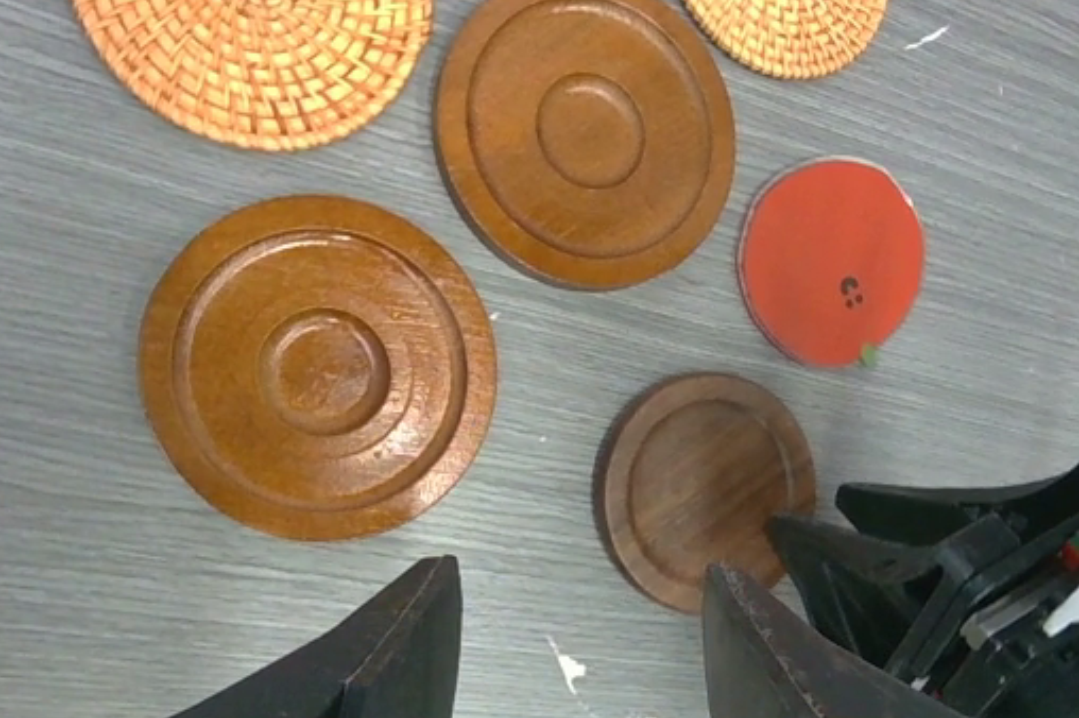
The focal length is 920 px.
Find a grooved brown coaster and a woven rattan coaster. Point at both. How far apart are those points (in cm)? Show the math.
Grooved brown coaster: at (704, 466), depth ≈ 34.1 cm
Woven rattan coaster: at (266, 41), depth ≈ 28.4 cm
Gap in the image plane ≈ 19.5 cm
Depth gap = 34.1 - 28.4 = 5.7 cm
Distance = √(gap in the image plane² + depth gap²) = √(19.5² + 5.7²) = 20.3 cm
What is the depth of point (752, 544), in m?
0.350
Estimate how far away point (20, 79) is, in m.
0.265
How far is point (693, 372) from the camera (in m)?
0.341
